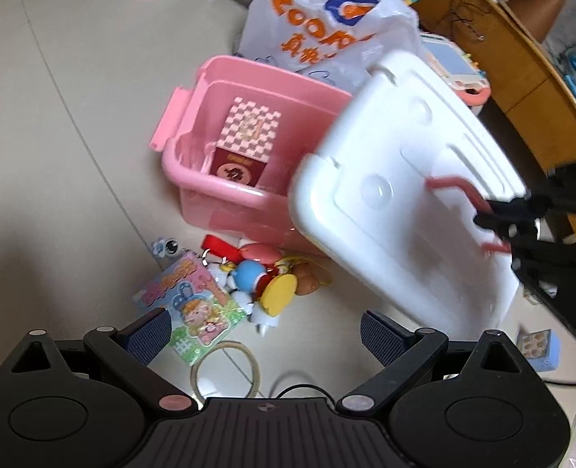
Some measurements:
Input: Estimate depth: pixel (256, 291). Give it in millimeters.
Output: 345 mm
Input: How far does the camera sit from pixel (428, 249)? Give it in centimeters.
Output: 22.4 cm
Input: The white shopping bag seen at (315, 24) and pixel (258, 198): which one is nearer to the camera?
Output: pixel (258, 198)
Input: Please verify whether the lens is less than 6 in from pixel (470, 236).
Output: no
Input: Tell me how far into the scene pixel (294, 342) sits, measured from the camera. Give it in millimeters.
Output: 390 mm
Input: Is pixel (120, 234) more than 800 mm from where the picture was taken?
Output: no
